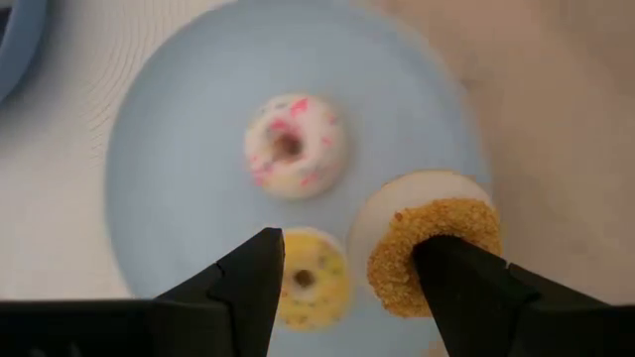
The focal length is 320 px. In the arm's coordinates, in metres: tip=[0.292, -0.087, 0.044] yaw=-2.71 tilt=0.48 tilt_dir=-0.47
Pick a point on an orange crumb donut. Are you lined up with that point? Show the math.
Orange crumb donut: pixel (397, 256)
Spot straight below the gripper: (349, 235)
Offset right in the image ≈ 0.017 m
Offset up in the image ≈ -0.004 m
Image right, in the arm's axes = (cos(yaw), sin(yaw)) = (cos(-2.71), sin(-2.71)) = (-0.908, -0.418)
Image up, in the arm's axes = (-sin(yaw), cos(yaw)) = (0.418, -0.908)
Move = offset right · image right + offset up · image up = 0.017 · (-0.908, -0.418) + (-0.004) · (0.418, -0.908) = (-0.017, -0.003) m
Goal = tip + move = (0.292, -0.087) + (-0.017, -0.003) = (0.275, -0.090) m
Length of the move = √((-0.017)² + (-0.003)²) = 0.017 m
Lined up (within 0.02 m)? 0.017 < 0.02, so yes
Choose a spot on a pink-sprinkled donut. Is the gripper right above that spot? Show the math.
Pink-sprinkled donut: pixel (288, 146)
Spot straight below the gripper: (349, 235)
Offset right in the image ≈ -0.036 m
Offset up in the image ≈ 0.035 m
Image right, in the arm's axes = (cos(yaw), sin(yaw)) = (cos(-2.71), sin(-2.71)) = (-0.908, -0.418)
Image up, in the arm's axes = (-sin(yaw), cos(yaw)) = (0.418, -0.908)
Move = offset right · image right + offset up · image up = -0.036 · (-0.908, -0.418) + 0.035 · (0.418, -0.908) = (0.047, -0.017) m
Goal = tip + move = (0.292, -0.087) + (0.047, -0.017) = (0.339, -0.104) m
Length of the move = √(0.047² + (-0.017)²) = 0.050 m
Lined up (within 0.02 m)? 0.050 ≥ 0.02, so no
